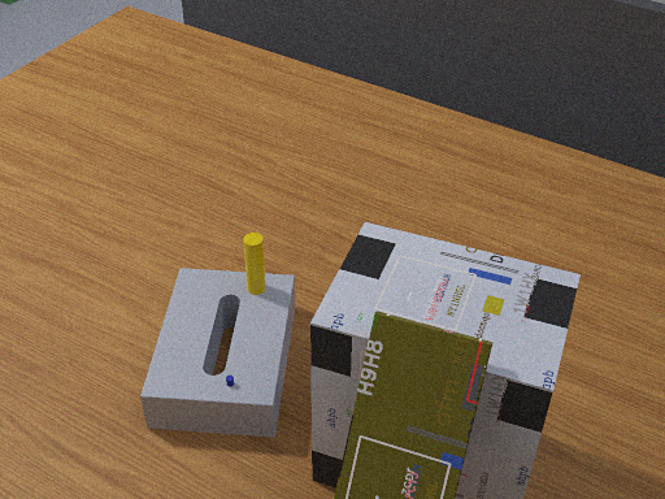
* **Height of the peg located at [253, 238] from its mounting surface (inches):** 2
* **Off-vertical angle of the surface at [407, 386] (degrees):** 34
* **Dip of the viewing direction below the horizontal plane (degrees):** 42
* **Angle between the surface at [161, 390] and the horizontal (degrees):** 2
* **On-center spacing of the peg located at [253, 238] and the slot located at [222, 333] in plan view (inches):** 2
